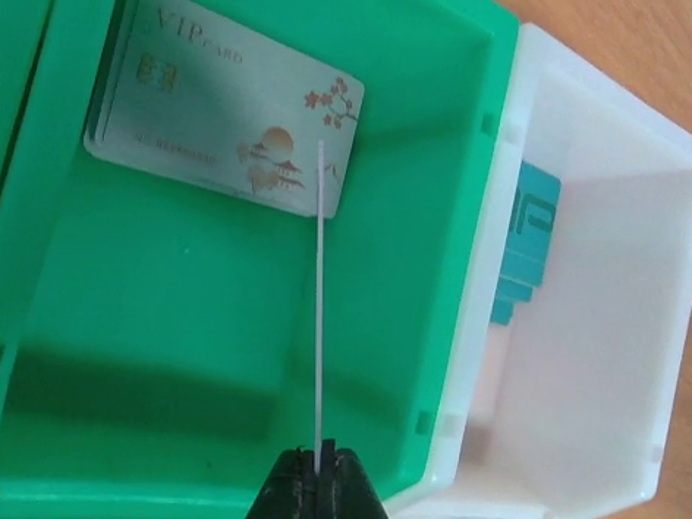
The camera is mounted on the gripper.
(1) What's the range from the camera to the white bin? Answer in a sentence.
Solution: It's roughly 0.250 m from the lens.
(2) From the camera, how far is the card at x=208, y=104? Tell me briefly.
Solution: Close to 0.189 m.
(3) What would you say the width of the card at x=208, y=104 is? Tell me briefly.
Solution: Best guess: 0.055 m.
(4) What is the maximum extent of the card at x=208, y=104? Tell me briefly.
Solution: Roughly 0.088 m at its longest.
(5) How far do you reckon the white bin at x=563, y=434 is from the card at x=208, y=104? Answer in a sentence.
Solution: I get 0.201 m.
